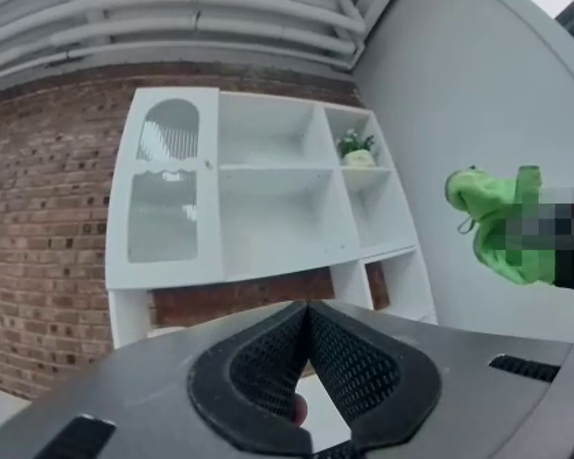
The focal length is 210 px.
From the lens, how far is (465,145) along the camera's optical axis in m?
0.72

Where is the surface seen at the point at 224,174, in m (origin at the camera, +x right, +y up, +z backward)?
(-0.197, 0.171, -0.621)

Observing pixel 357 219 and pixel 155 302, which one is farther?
pixel 357 219

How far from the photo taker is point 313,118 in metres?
0.79

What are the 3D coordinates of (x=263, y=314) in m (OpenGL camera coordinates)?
(-0.012, -0.042, -0.101)

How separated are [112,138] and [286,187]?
88.8cm

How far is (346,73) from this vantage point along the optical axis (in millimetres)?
1346

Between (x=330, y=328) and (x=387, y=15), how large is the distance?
179.1 cm

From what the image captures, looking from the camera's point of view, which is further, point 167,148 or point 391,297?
point 391,297

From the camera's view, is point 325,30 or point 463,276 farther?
point 325,30

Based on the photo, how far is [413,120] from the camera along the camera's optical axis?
0.95 meters

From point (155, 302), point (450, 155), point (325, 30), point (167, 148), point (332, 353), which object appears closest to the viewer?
point (332, 353)

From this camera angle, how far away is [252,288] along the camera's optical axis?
2.720 ft

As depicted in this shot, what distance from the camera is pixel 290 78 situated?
1.17m

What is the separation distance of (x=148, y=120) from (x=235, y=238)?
0.51 metres

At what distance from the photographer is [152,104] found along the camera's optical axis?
1.806 ft

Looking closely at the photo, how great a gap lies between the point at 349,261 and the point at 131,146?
0.76 metres

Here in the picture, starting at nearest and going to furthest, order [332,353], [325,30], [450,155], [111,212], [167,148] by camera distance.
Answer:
[332,353] < [111,212] < [167,148] < [450,155] < [325,30]

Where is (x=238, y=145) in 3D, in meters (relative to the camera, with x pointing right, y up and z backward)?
(-0.226, 0.379, -0.879)

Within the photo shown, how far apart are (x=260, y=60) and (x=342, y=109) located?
2.660 ft

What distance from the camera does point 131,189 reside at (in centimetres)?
49.4

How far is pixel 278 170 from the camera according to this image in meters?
0.65

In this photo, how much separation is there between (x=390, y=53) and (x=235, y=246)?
1493 mm
